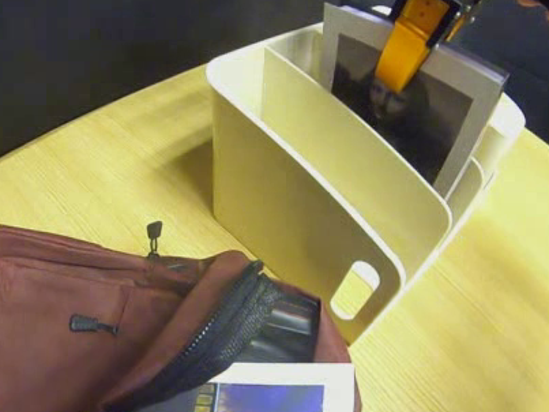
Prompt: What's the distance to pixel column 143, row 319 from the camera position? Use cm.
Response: 30.4

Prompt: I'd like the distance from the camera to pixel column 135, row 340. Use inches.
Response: 11.6

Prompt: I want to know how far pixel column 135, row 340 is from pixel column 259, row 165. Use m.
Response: 0.187

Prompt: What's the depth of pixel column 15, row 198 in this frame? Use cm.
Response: 44.4

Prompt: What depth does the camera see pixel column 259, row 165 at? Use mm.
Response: 366

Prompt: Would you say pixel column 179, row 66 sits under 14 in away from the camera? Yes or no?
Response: No

